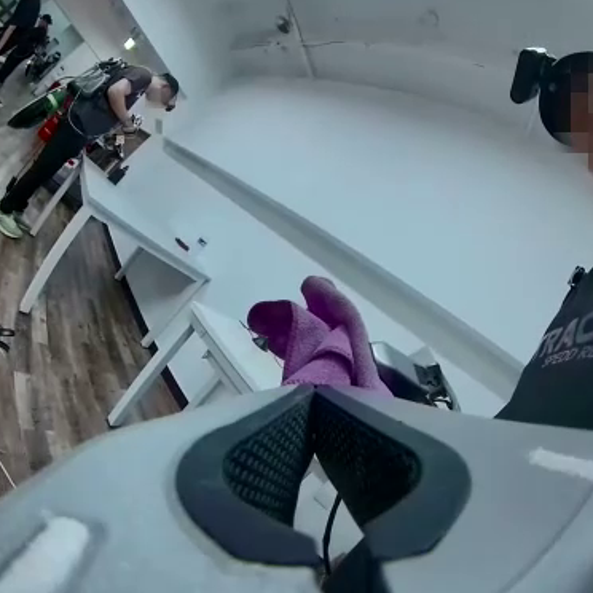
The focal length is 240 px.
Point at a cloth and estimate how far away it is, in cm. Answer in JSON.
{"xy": [314, 340], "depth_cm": 15.7}
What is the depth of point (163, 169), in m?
2.478
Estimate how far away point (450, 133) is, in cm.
144.3
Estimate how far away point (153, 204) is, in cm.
221.1
